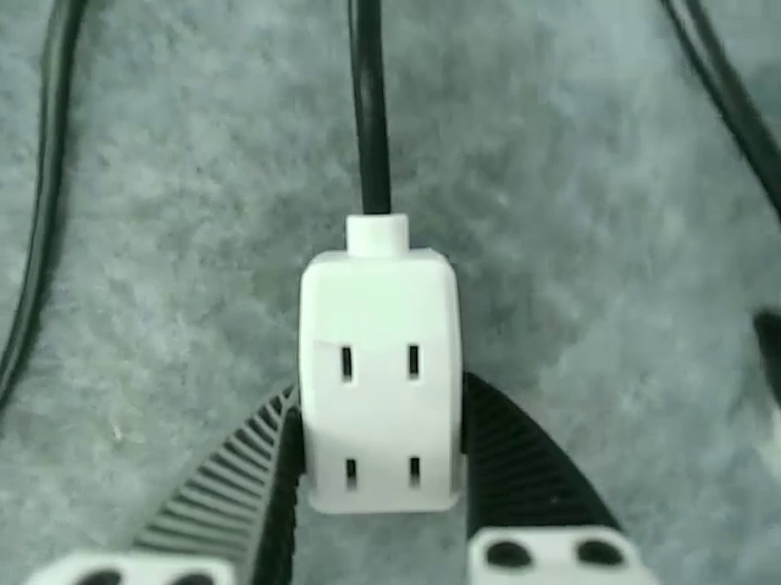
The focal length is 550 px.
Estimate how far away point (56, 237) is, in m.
0.099
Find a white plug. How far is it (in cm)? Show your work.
Pixel: (381, 326)
Opposite edges: (376, 216), (384, 511)
Size in the image = sqrt((384 - 376)^2 + (511 - 216)^2) = 295 px
True size: about 5.0 cm
Distance from the camera = focal length * true size / size in the image = 550 * 5.0 / 295 = 9.3 cm
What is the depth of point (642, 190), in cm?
10.4
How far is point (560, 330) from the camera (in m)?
0.110
